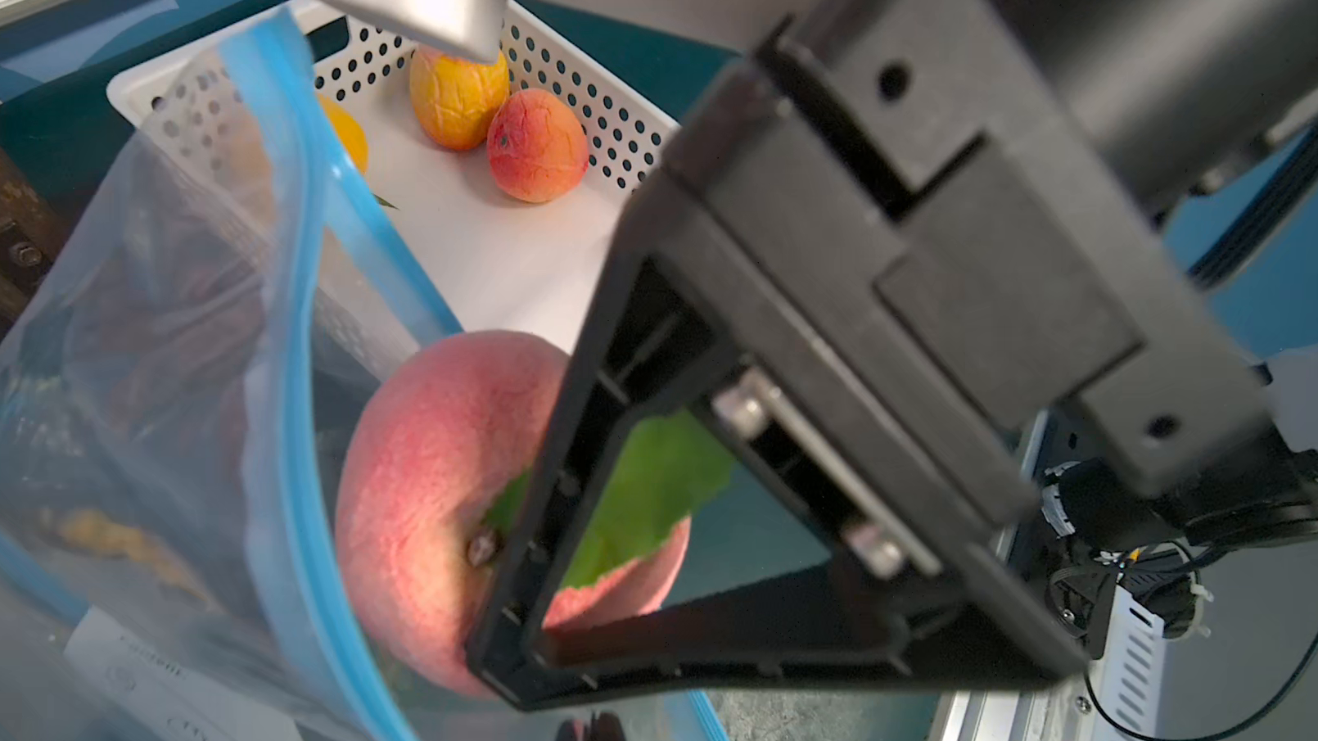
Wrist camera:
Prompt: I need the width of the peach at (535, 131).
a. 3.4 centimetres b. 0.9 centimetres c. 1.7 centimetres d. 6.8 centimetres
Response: d.

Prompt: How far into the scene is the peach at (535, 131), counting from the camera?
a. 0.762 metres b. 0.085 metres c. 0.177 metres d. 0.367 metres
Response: d.

